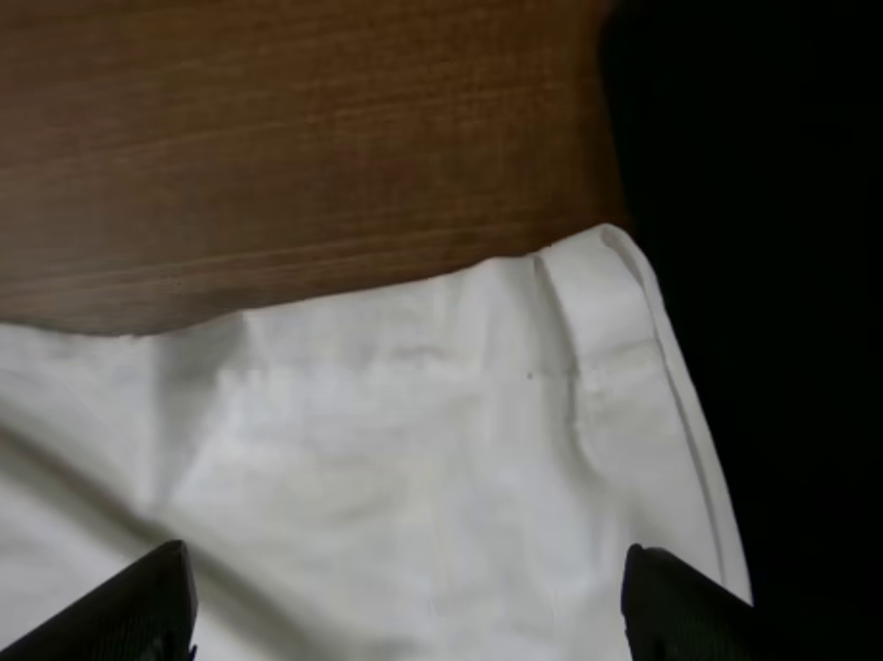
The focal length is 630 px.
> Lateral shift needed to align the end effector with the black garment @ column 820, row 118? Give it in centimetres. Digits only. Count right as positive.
11.4
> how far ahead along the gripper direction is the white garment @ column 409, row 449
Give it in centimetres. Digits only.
9.5
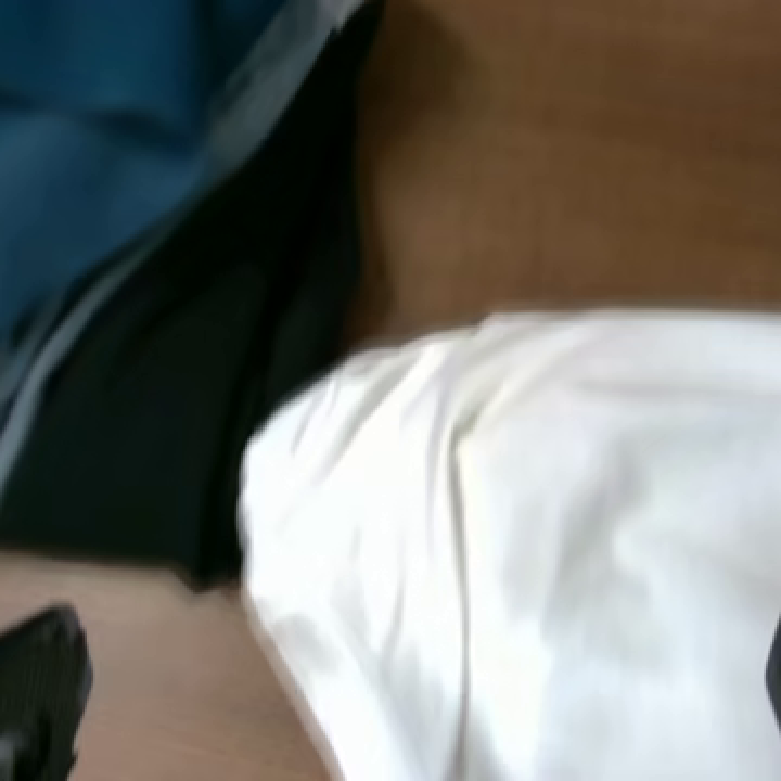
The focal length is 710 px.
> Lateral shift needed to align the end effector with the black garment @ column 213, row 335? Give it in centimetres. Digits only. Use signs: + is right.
-6.7
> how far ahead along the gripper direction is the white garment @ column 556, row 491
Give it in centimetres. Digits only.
12.1
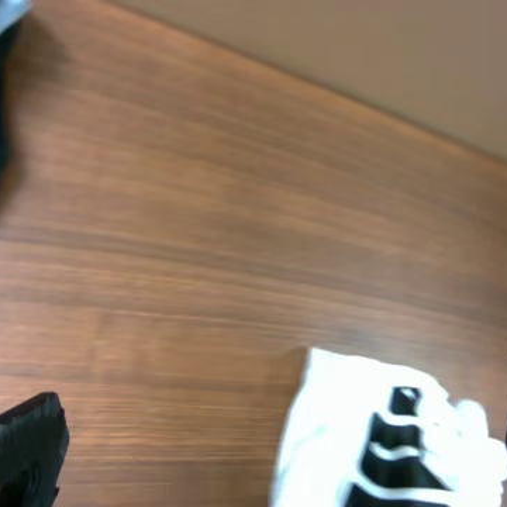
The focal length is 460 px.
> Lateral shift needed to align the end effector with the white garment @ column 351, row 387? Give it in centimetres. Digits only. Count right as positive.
5.0
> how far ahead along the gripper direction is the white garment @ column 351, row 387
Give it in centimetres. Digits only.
21.8
